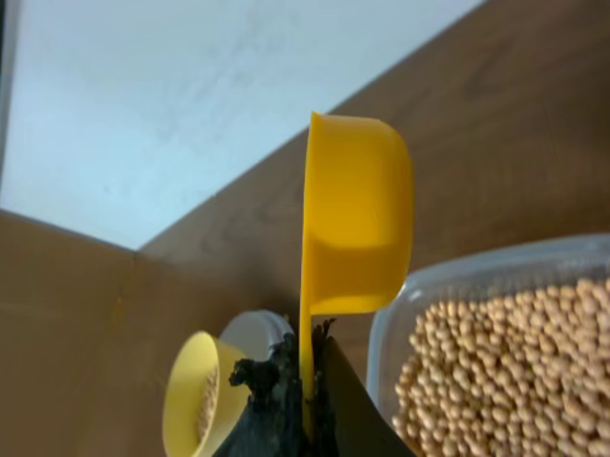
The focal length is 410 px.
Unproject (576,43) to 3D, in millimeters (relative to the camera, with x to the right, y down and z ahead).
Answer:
(190, -129, 290)

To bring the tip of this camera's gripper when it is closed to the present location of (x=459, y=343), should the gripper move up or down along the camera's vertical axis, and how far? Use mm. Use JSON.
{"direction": "down", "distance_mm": 31}

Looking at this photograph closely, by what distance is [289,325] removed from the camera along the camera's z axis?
42.5cm

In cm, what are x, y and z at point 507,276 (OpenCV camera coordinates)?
(10.0, 2.4, 20.6)

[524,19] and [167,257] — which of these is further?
[167,257]

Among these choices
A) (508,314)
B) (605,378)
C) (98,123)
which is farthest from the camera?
(98,123)

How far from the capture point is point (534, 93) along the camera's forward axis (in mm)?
303

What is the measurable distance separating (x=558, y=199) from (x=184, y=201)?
69.1 centimetres

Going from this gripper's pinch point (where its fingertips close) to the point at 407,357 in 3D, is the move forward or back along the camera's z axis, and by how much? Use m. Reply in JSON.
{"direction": "forward", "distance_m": 0.151}

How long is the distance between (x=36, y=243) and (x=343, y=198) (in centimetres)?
117.0

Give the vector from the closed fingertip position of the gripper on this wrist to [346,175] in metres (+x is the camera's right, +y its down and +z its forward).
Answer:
(0.012, -0.047, 0.005)

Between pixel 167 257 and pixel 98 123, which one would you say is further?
pixel 167 257

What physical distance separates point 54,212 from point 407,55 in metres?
0.917

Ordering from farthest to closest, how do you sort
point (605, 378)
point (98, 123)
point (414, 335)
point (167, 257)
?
point (167, 257) > point (98, 123) > point (414, 335) > point (605, 378)

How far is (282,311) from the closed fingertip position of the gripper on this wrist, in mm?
376

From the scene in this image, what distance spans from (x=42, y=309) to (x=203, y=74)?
82.5cm

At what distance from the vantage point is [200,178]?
734mm

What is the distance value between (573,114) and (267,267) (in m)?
0.360

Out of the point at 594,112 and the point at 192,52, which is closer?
the point at 594,112

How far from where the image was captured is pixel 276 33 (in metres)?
0.432

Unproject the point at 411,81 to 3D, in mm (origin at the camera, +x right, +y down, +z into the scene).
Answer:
(108, -150, 422)

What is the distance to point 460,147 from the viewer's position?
340 millimetres

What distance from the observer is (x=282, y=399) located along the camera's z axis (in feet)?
0.238

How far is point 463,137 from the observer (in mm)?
341

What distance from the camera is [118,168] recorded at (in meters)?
0.742

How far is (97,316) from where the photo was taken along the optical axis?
3.494ft

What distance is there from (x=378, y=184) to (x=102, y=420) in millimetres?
975
